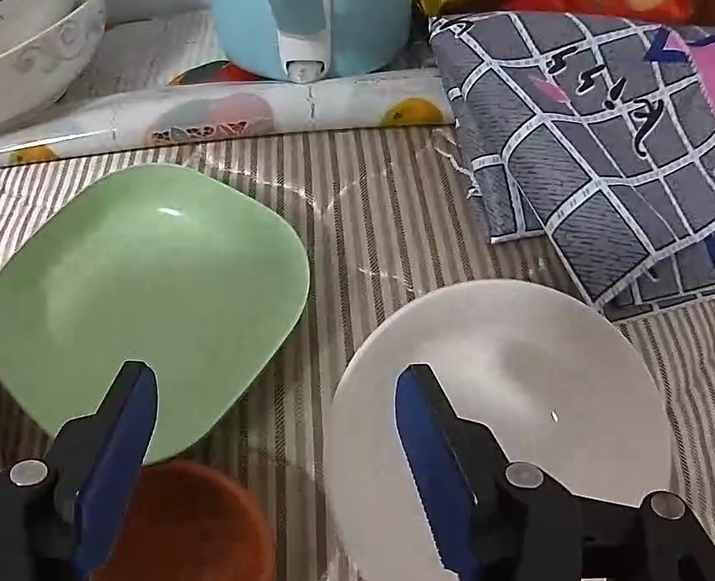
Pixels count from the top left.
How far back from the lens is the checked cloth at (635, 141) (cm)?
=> 25.9 centimeters
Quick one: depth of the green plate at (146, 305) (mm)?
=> 242 millimeters
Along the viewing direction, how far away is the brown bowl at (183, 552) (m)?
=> 0.172 meters
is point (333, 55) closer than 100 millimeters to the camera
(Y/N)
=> N
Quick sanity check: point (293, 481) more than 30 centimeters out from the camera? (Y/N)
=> N
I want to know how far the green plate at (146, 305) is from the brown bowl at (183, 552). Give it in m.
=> 0.125 meters
